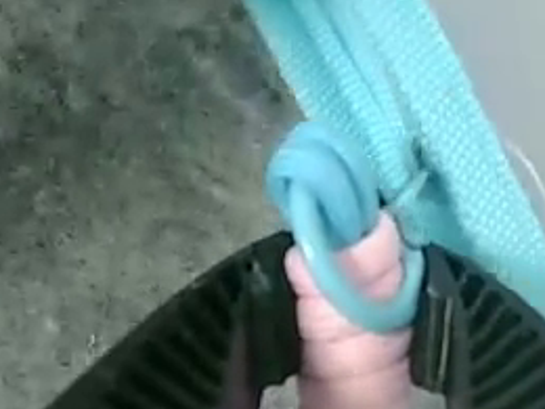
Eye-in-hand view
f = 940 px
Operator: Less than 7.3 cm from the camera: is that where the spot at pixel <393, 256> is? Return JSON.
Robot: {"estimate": false}
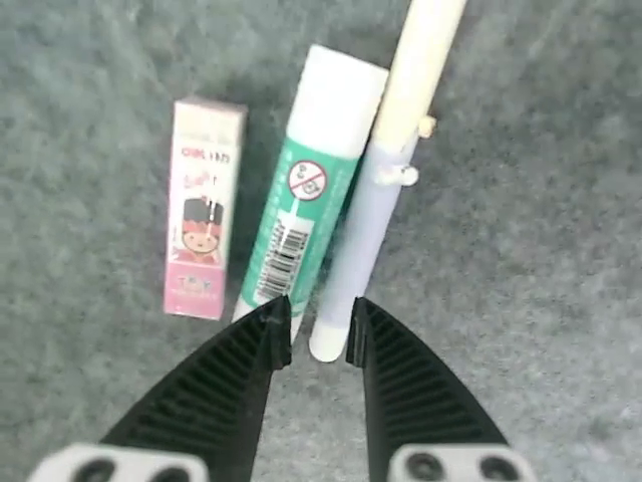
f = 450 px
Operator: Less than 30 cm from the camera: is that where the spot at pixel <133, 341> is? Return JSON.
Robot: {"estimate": true}
